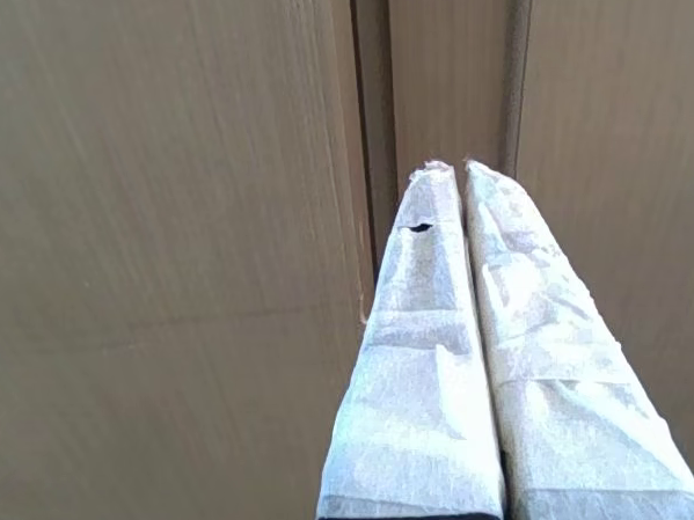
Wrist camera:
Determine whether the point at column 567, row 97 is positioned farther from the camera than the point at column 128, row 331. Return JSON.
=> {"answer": false}
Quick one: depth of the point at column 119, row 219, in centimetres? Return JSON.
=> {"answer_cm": 33.6}
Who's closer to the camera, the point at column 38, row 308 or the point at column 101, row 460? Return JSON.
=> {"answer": "point at column 38, row 308"}
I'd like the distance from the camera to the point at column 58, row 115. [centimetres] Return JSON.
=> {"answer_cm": 29.6}
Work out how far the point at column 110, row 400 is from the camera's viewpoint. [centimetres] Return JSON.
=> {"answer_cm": 44.3}
